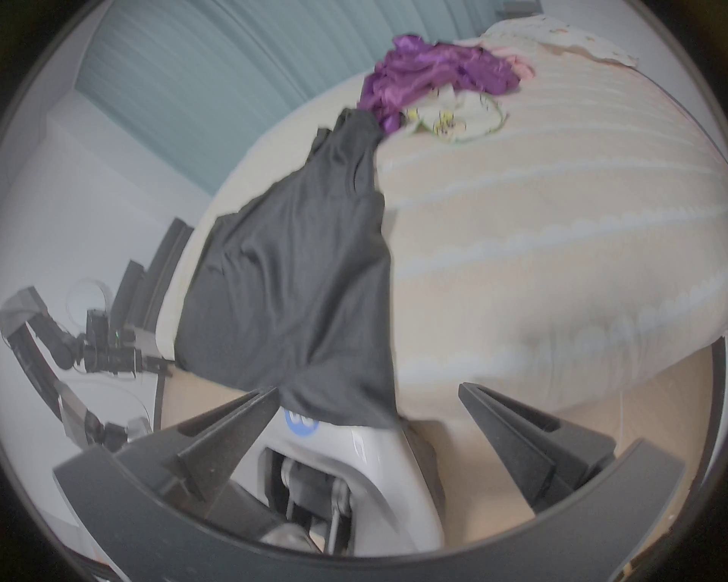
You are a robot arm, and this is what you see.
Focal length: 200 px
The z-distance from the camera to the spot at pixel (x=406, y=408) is 126 mm.
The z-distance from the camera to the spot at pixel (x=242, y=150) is 1430 mm.
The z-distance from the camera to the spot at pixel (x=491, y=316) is 114 mm.
